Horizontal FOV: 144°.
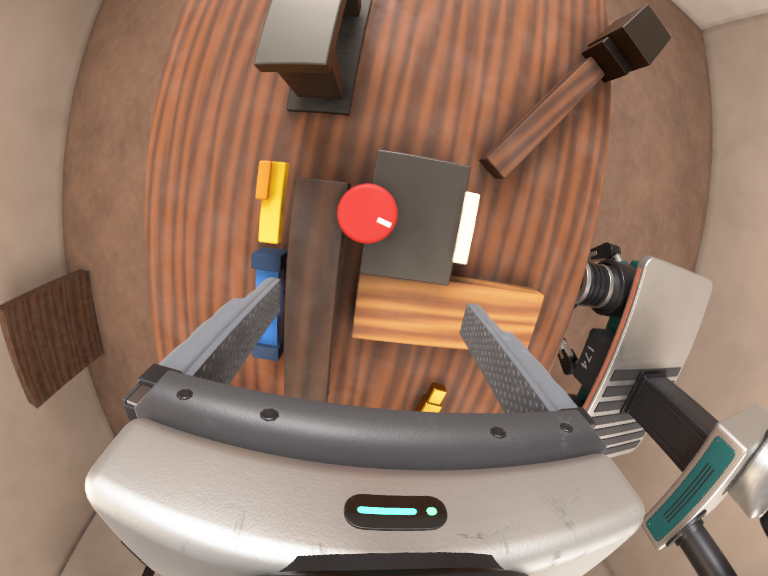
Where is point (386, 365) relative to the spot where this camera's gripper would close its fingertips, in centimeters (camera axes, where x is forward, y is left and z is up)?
(17.6, -1.1, -8.6)

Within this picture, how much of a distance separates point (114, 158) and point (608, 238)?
7.645 ft

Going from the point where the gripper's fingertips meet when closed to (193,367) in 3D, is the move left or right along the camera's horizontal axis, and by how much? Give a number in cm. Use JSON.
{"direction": "left", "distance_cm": 6.0}

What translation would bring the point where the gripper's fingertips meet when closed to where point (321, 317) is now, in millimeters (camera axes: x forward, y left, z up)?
(88, 54, -16)

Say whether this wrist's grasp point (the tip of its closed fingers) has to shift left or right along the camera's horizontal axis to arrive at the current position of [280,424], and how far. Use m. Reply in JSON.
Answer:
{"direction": "left", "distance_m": 0.017}

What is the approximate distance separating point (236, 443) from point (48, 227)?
196.7 cm

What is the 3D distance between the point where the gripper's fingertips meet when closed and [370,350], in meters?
0.181

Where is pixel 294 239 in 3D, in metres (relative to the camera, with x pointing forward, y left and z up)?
(0.271, 0.083, 0.045)

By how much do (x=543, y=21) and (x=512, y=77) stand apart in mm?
116

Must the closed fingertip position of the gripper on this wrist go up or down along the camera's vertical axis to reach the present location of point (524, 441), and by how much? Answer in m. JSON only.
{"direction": "down", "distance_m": 0.027}

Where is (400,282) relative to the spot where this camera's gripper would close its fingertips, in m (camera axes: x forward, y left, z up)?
(0.111, -0.025, 0.019)

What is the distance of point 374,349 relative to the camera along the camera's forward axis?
1.233 feet

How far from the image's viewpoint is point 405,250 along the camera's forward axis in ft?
0.946

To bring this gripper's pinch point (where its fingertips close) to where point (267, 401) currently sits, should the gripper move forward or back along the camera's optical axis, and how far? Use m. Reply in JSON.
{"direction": "back", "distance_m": 0.138}

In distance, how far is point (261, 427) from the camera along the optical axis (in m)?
0.061

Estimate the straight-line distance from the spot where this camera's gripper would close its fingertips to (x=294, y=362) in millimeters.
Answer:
151

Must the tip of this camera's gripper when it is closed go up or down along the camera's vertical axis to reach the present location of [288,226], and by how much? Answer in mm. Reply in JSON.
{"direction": "up", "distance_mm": 82}

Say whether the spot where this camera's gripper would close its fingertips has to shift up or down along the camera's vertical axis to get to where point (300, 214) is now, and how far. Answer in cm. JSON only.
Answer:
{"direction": "up", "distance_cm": 8.0}

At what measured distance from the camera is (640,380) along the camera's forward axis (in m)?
0.500

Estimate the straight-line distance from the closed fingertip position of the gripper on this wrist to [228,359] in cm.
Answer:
10.9
